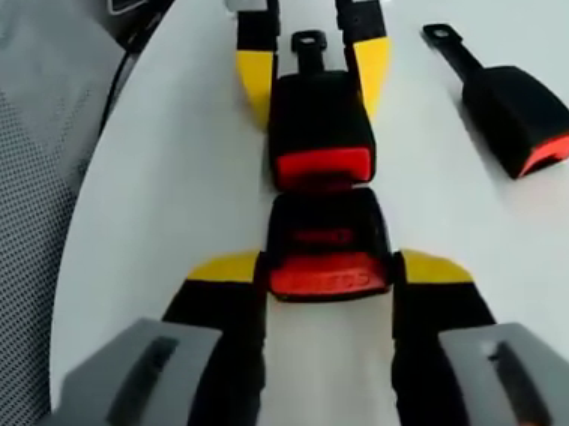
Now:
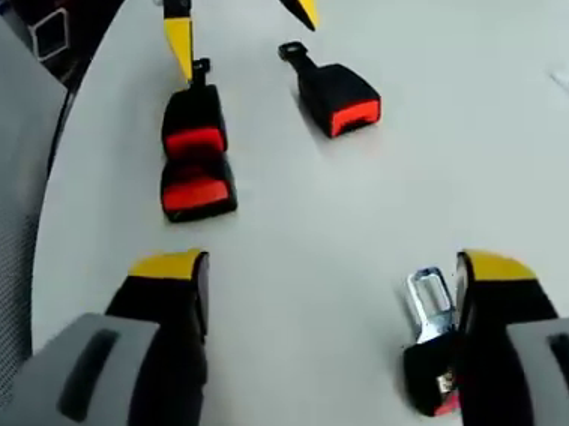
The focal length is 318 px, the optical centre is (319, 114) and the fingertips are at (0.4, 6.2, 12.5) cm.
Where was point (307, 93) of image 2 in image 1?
[478, 105]
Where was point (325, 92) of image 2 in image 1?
[511, 109]
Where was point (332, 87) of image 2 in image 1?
[519, 103]
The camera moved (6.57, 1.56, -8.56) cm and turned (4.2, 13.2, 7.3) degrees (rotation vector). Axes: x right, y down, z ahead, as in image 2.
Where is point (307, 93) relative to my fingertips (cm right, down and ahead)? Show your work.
In image 1: (478, 105)
Lens distortion: too large to triangulate
Depth by eye ≈ 27.4 cm
Right of the camera = (x - centre x) * depth / focal length = (307 - 319) * 27.4 / 318 = -1.0 cm
Down from the camera = (y - centre y) * depth / focal length = (93 - 114) * 27.4 / 318 = -1.8 cm
Offset = (right, down, depth) - fingertips = (-1.0, -1.8, 27.4) - (0.4, 6.2, 12.5) = (-1.4, -8.0, 14.9) cm
Between the fingers? no
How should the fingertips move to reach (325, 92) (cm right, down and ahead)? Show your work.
In image 1: (511, 109)
Lens distortion: too large to triangulate
Depth by eye ≈ 25.6 cm
Right of the camera = (x - centre x) * depth / focal length = (325 - 319) * 25.6 / 318 = 0.5 cm
Down from the camera = (y - centre y) * depth / focal length = (92 - 114) * 25.6 / 318 = -1.8 cm
Offset = (right, down, depth) - fingertips = (0.5, -1.8, 25.6) - (0.4, 6.2, 12.5) = (0.1, -8.0, 13.1) cm
Between the fingers? no
